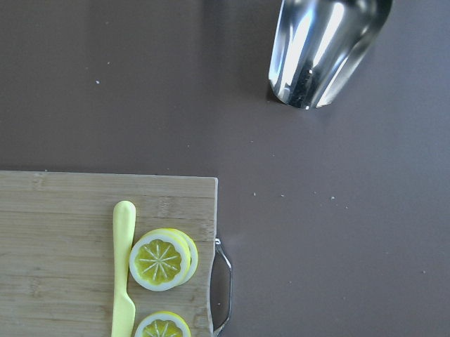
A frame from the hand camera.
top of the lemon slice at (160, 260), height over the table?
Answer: roughly 31 millimetres
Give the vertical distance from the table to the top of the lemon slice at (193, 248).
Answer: roughly 24 millimetres
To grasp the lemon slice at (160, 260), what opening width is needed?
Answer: roughly 62 millimetres
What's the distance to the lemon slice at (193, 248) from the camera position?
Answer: roughly 327 millimetres
